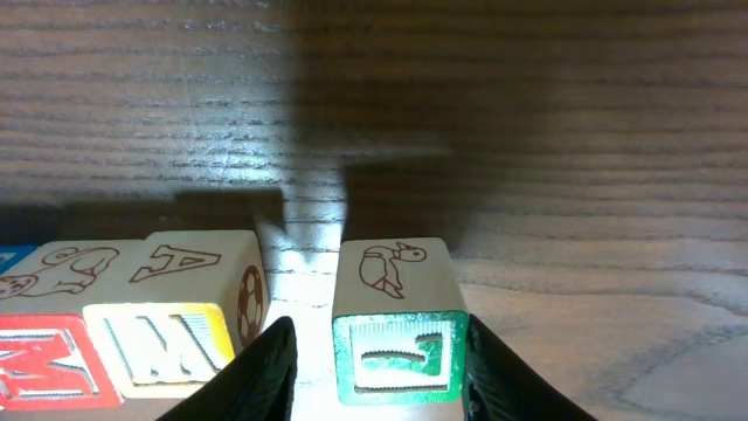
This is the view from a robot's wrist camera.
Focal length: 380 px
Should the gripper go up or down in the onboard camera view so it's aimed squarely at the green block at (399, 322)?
up
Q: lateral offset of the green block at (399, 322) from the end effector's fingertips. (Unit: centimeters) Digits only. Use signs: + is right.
0.6
